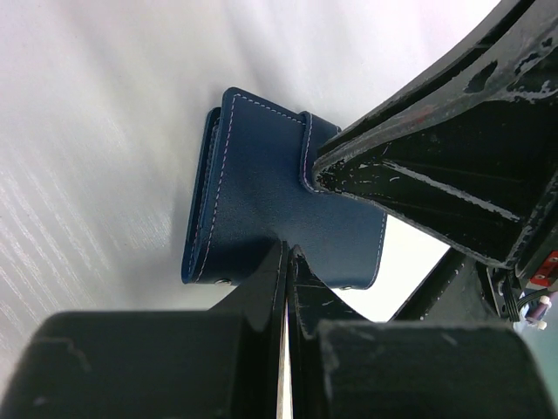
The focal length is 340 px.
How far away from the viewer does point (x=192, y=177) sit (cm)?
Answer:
Looks like 14.0 cm.
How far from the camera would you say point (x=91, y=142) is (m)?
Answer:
It's roughly 0.118 m from the lens.
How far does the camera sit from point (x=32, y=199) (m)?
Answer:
I'd estimate 0.108 m.
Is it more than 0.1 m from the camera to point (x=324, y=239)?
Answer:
yes
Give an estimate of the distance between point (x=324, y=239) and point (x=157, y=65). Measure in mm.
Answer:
Just about 104 mm.
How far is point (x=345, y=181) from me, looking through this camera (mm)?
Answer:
143 mm, roughly.
